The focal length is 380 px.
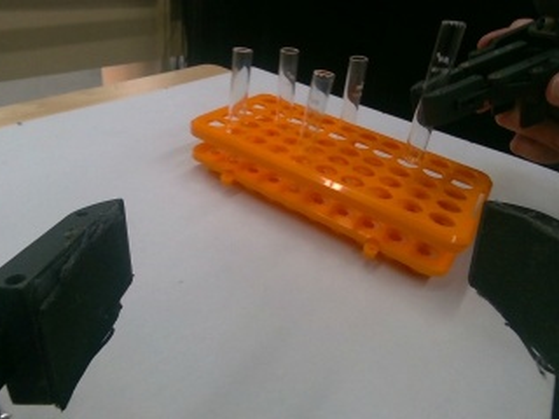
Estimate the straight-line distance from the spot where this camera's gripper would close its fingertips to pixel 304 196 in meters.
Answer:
0.202

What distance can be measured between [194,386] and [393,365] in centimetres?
11.4

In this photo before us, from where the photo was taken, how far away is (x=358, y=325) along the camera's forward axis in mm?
243

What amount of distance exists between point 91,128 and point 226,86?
22.5 centimetres

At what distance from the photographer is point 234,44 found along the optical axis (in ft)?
4.755

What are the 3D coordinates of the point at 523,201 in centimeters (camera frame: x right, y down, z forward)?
(24.8, -0.8, 39.7)

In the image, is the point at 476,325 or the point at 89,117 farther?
the point at 89,117

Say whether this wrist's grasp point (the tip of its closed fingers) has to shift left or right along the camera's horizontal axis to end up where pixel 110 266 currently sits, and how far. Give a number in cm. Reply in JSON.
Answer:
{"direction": "left", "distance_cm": 4.1}

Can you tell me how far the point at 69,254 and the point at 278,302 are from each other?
0.624ft

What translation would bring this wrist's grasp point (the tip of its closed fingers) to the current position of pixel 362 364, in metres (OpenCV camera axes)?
(0.044, 0.087, 0.109)

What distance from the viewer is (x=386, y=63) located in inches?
43.87

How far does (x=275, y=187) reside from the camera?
12.61 inches

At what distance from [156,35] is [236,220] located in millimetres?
1754

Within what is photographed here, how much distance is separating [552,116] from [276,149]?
20.5cm

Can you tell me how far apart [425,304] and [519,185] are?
0.242 meters

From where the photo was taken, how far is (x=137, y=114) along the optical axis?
0.444 m

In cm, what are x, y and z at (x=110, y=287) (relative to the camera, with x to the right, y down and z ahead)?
(-3.7, 1.7, 8.1)

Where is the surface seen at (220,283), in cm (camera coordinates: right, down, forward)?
(-4.0, 5.0, 25.3)

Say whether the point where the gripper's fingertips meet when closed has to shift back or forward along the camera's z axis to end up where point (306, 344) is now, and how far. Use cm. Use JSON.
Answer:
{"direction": "forward", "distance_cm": 11.3}

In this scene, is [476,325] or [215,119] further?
[215,119]

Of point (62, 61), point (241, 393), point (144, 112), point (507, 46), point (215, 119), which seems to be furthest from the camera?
point (62, 61)

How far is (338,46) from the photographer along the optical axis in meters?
1.198

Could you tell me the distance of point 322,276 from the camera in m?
0.273

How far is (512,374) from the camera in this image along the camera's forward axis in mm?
231

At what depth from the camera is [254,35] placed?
1402 mm

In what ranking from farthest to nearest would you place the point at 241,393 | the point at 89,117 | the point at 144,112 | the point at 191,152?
the point at 144,112, the point at 89,117, the point at 191,152, the point at 241,393

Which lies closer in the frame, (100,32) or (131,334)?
(131,334)
